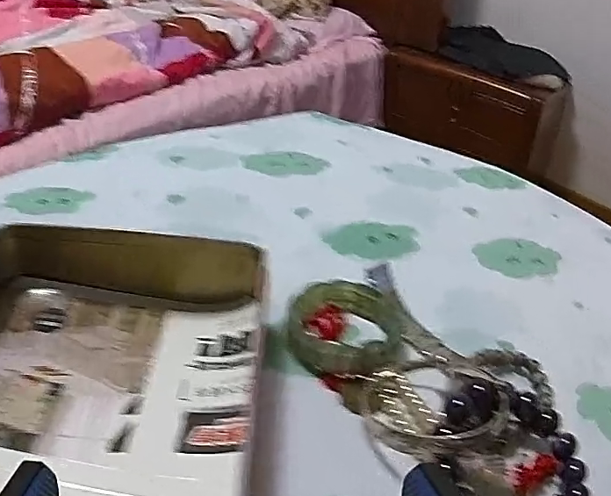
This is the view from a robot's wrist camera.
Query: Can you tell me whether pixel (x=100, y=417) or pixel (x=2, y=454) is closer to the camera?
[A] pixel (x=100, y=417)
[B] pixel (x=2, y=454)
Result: B
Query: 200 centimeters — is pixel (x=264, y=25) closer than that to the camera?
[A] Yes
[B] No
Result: A
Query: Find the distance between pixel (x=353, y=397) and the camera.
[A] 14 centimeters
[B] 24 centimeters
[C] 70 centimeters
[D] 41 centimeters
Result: B
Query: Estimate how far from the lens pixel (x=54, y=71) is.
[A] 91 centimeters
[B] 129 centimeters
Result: A
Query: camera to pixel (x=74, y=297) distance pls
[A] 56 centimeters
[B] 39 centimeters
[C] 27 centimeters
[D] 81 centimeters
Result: C
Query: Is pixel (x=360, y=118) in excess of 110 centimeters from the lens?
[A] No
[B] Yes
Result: B
